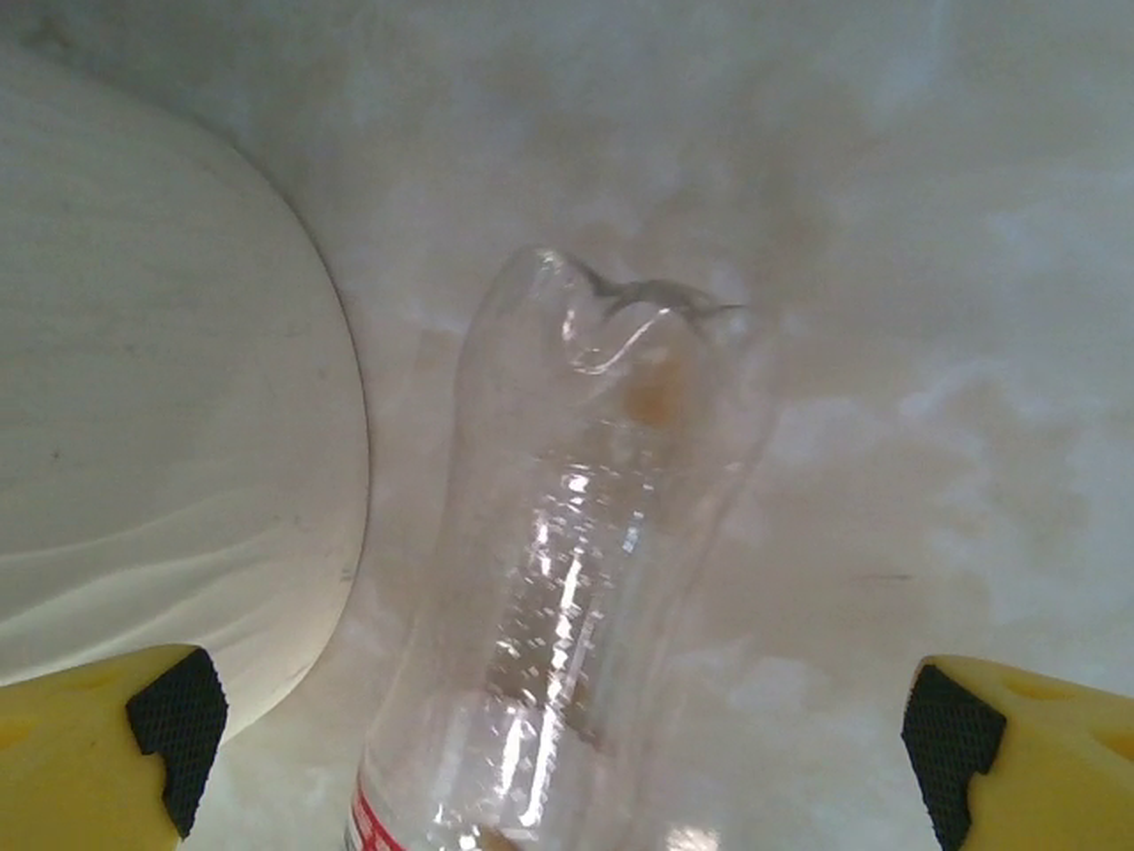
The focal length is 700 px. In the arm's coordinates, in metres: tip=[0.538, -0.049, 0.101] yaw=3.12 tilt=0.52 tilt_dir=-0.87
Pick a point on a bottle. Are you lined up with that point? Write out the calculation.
Bottle: at (615, 399)
Spot straight below the gripper: (680, 549)
Gap right in the image ~ -0.017 m
Gap up in the image ~ 0.037 m
Image right, in the arm's axes = (cos(yaw), sin(yaw)) = (cos(3.12), sin(3.12)) = (-1.000, 0.022)
Image up, in the arm's axes = (-sin(yaw), cos(yaw)) = (-0.022, -1.000)
Move = gap right * image right + gap up * image up = -0.017 * (-1.000, 0.022) + 0.037 * (-0.022, -1.000) = (0.016, -0.037) m
Goal = tip + move = (0.538, -0.049) + (0.016, -0.037) = (0.554, -0.086) m
Length of the move = sqrt(0.016**2 + (-0.037)**2) = 0.040 m
Lined up (within 0.02 m)? 0.040 >= 0.02, so no
